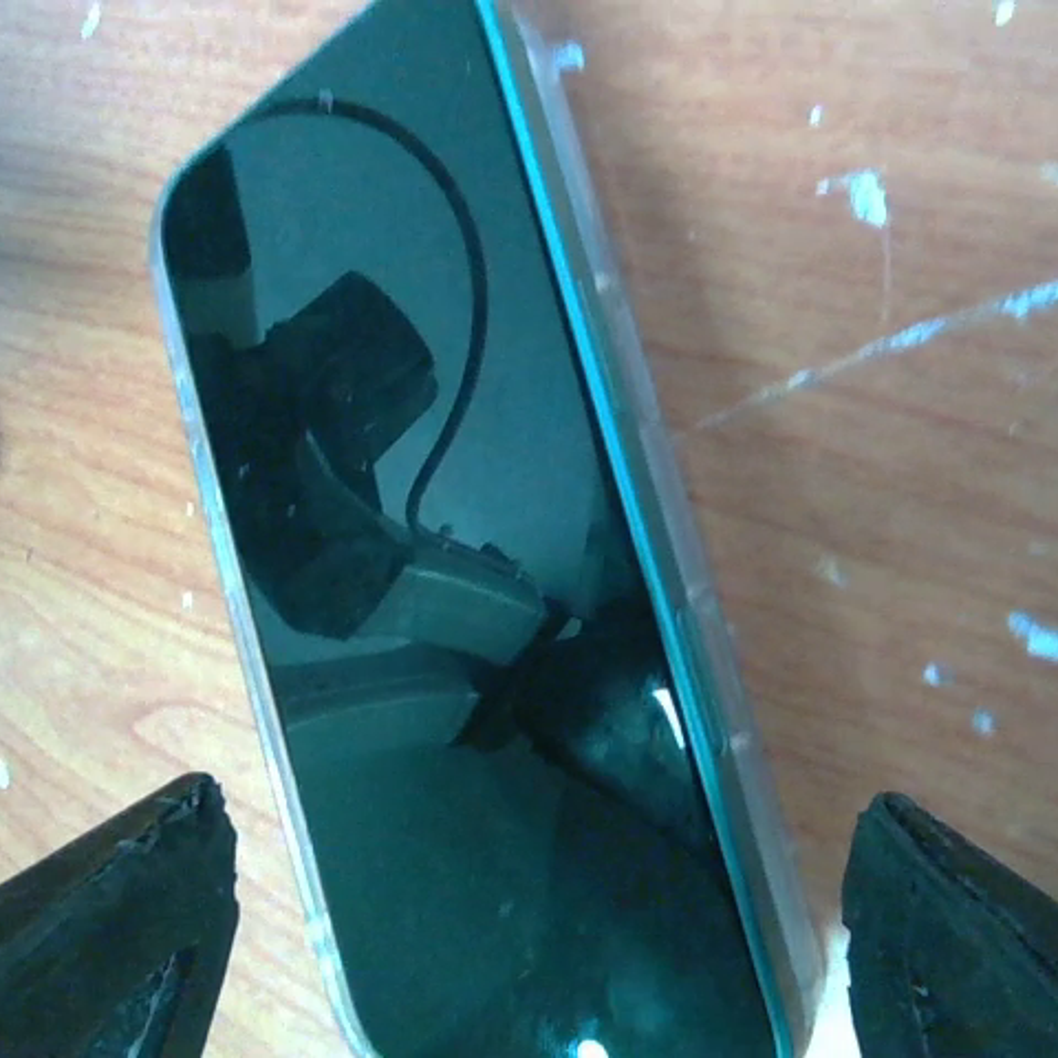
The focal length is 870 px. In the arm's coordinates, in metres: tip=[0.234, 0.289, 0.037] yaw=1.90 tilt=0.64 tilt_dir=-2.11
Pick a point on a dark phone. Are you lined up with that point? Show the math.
Dark phone: at (426, 574)
Spot straight below the gripper: (586, 789)
Error right in the image ≈ -0.024 m
Error up in the image ≈ 0.025 m
Image right, in the arm's axes = (cos(yaw), sin(yaw)) = (cos(1.90), sin(1.90)) = (-0.323, 0.946)
Image up, in the arm's axes = (-sin(yaw), cos(yaw)) = (-0.946, -0.323)
Move = error right * image right + error up * image up = -0.024 * (-0.323, 0.946) + 0.025 * (-0.946, -0.323) = (-0.016, -0.031) m
Target = tip + move = (0.234, 0.289) + (-0.016, -0.031) = (0.218, 0.258) m
Distance to move = sqrt((-0.016)^2 + (-0.031)^2) = 0.035 m
Lined up (within 0.02 m)? 0.035 >= 0.02, so no
